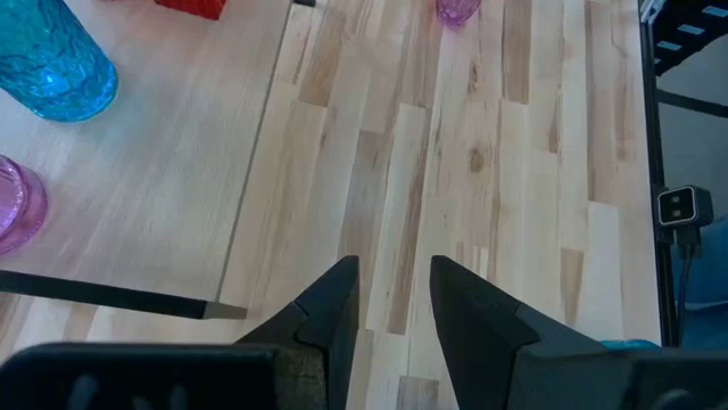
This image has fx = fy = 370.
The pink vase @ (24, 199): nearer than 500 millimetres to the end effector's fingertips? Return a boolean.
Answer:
true
